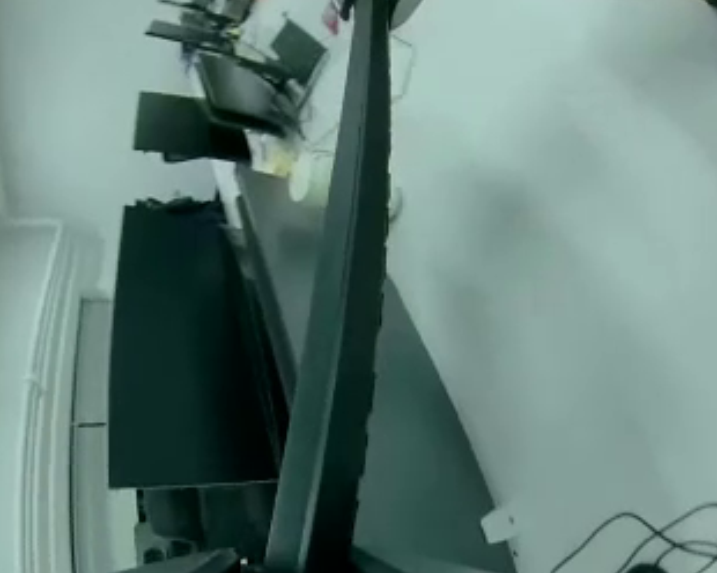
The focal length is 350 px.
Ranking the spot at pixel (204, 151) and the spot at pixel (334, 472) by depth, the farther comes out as the spot at pixel (204, 151).
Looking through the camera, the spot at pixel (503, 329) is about 46 cm away.
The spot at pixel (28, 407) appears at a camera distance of 196 cm.
